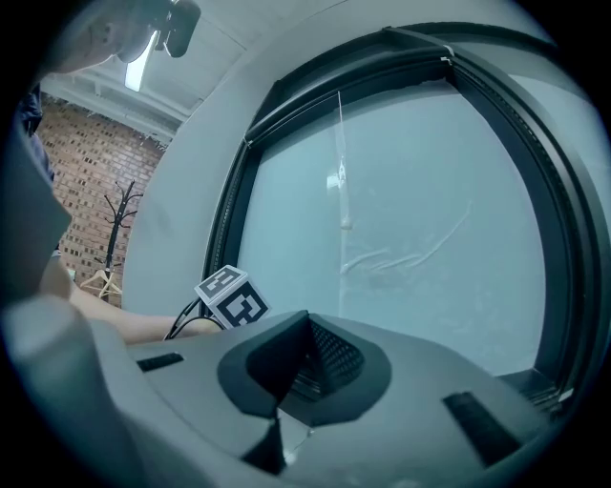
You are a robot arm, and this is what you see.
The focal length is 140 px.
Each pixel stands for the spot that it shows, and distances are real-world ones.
How far does point (x=433, y=302) sit from point (x=333, y=130)? Answer: 19.4 inches
What's the distance from my viewpoint to point (x=433, y=302)? Answer: 6.5 inches
Of point (x=313, y=147) and point (x=293, y=307), is the latter farther from the camera? Answer: no
Is point (x=333, y=130) or point (x=301, y=298) the nearer one? Answer: point (x=301, y=298)
